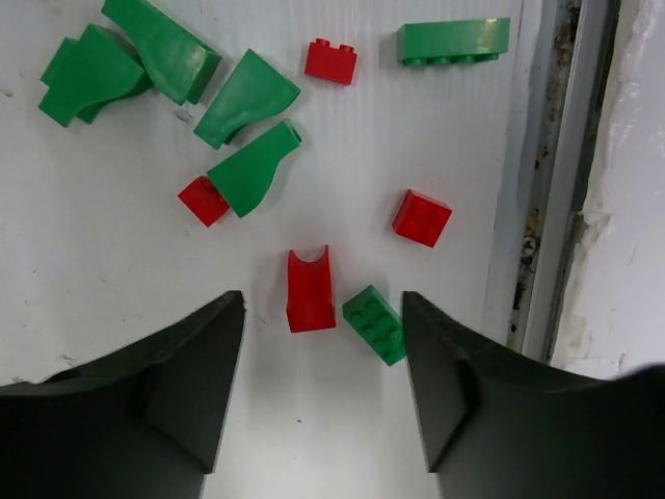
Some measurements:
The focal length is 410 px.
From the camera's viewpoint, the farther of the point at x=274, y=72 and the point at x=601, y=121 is the point at x=601, y=121.
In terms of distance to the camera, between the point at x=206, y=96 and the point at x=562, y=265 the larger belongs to the point at x=562, y=265.
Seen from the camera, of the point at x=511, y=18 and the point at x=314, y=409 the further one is the point at x=314, y=409.
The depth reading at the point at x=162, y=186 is 6.0in.
